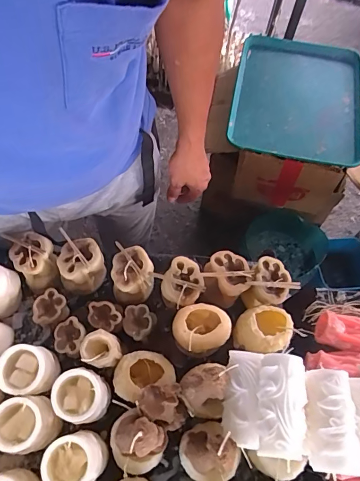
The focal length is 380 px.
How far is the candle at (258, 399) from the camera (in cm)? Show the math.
Edges: (267, 353), (267, 457)
Physical span ≈ 12.5 cm
Apparent span = 457 - 353 = 104 px
Distance = focal length · physical span / apparent span = 380 · 12.5 / 104 = 45.7 cm
